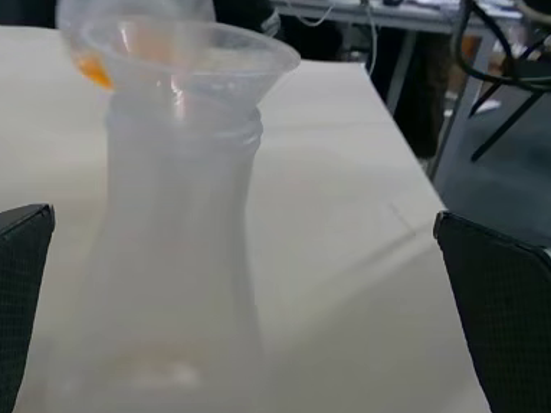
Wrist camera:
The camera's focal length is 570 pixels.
the spot at pixel x=5, y=350 depth value - 0.073 meters.
the spot at pixel x=344, y=295 to the spot at pixel x=338, y=330 straight line - 0.033 meters.
distance camera to the spot at pixel x=17, y=238 - 0.080 meters.
measured depth of the spot at pixel x=338, y=330 - 0.295 meters.
the spot at pixel x=28, y=321 depth estimate - 0.084 meters.
lens-to-spot at pixel x=499, y=258 distance - 0.085 meters.
the spot at pixel x=327, y=292 distance from the spot at pixel x=17, y=238 - 0.254 meters.
